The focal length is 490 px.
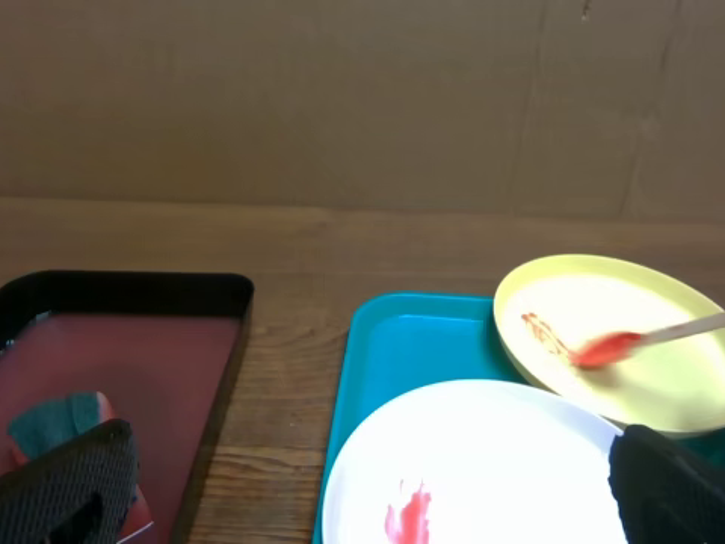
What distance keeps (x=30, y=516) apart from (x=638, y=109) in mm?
647

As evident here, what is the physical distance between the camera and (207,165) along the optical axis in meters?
0.610

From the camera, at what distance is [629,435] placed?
3.52 inches

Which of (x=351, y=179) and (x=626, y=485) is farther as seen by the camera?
(x=351, y=179)

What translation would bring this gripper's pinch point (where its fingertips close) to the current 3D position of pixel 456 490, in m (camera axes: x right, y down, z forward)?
(0.051, 0.087, 0.174)

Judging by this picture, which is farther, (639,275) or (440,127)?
(440,127)

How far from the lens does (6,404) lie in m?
0.319

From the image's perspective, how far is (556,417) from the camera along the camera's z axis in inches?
11.79

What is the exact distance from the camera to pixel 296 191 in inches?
24.44

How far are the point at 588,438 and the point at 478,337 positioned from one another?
0.402 ft

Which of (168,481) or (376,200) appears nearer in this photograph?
(168,481)

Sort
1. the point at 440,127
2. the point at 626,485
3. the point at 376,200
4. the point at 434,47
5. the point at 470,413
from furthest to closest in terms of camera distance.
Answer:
the point at 376,200 > the point at 440,127 > the point at 434,47 > the point at 470,413 > the point at 626,485

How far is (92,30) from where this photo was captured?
54.3 centimetres

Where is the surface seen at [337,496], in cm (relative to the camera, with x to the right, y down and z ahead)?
(-1.2, 11.2, 24.5)

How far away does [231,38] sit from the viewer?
0.540 metres

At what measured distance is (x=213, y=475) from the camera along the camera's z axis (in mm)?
282

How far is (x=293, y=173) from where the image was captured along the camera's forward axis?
61.0 centimetres

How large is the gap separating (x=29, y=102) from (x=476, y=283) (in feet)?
1.823

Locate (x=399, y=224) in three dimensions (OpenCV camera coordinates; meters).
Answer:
(0.044, -0.056, 0.583)

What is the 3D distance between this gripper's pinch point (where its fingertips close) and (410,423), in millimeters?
209

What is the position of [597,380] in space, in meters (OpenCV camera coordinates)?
(0.168, 0.077, 0.344)

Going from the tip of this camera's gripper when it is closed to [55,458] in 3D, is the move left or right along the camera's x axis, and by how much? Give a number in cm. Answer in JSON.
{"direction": "left", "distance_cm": 4.8}

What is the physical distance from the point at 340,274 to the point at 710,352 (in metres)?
0.313

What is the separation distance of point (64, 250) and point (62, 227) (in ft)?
0.197

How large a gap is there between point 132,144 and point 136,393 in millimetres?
382

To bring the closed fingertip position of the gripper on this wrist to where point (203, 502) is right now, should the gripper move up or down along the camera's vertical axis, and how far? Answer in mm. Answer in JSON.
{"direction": "down", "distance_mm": 91}

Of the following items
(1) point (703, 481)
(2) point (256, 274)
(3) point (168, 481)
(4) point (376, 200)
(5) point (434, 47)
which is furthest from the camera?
(4) point (376, 200)
